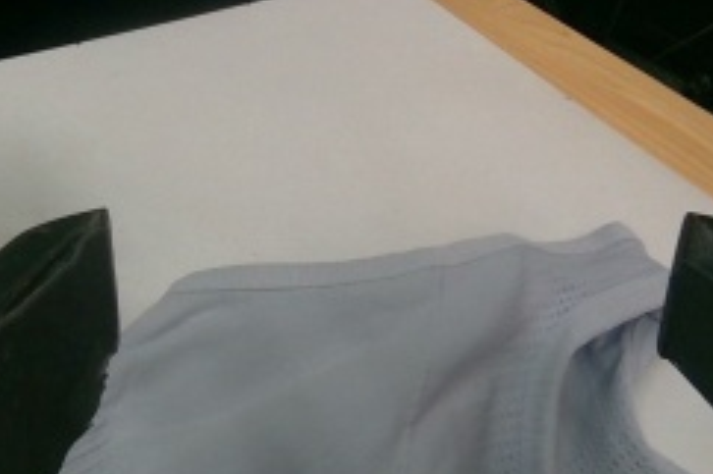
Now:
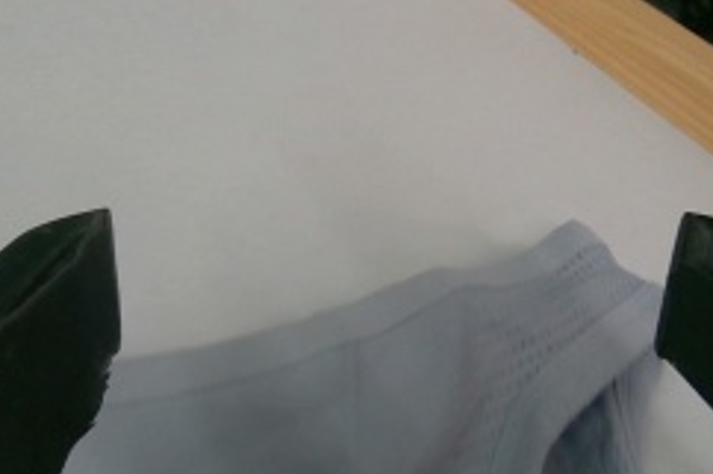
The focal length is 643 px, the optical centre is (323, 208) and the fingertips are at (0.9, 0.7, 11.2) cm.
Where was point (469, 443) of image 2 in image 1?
[515, 345]
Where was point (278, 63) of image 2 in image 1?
[330, 102]
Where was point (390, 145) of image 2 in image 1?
[421, 163]
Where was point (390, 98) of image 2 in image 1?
[421, 129]
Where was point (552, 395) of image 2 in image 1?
[583, 321]
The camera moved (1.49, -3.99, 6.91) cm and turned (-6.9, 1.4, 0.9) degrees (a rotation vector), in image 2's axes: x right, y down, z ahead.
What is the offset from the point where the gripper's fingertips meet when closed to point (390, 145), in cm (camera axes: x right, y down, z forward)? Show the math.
In image 1: (421, 163)
Lens distortion: small
With the camera's turn undone = (421, 163) rotated by (6.9, -1.4, -0.9) degrees = (405, 83)
Parallax in y = 83 - 145 = -62 px
Pixels from centre = 83 - 208 = -125 px
Depth = (focal length * move down - pixels from centre * move ahead) / parallax = (643 * (-3.99) - (-125) * 6.91) / (-62) = (-2565.57 - (-863.75)) / (-62) = -1701.82 / (-62) = 27.4 cm
Right of the camera = (x - centre x) * depth / focal length = (390 - 323) * 27.4 / 643 = 2.9 cm
Down from the camera = (y - centre y) * depth / focal length = (145 - 208) * 27.4 / 643 = -2.7 cm
Offset = (right, down, depth) - fingertips = (2.9, -2.7, 27.4) - (0.9, 0.7, 11.2) = (2.0, -3.4, 16.2) cm
Is that point where the fingertips would close? no
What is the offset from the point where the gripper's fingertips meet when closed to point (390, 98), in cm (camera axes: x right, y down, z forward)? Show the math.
In image 1: (421, 129)
Lens distortion: small
With the camera's turn undone = (421, 129) rotated by (6.9, -1.4, -0.9) degrees = (405, 48)
Parallax in y = 48 - 98 = -50 px
Pixels from centre = 48 - 208 = -160 px
Depth = (focal length * move down - pixels from centre * move ahead) / parallax = (643 * (-3.99) - (-160) * 6.91) / (-50) = (-2565.57 - (-1105.6)) / (-50) = -1459.97 / (-50) = 29.2 cm
Right of the camera = (x - centre x) * depth / focal length = (390 - 323) * 29.2 / 643 = 3.0 cm
Down from the camera = (y - centre y) * depth / focal length = (98 - 208) * 29.2 / 643 = -5.0 cm
Offset = (right, down, depth) - fingertips = (3.0, -5.0, 29.2) - (0.9, 0.7, 11.2) = (2.1, -5.7, 18.0) cm
Is that point where the fingertips would close? no
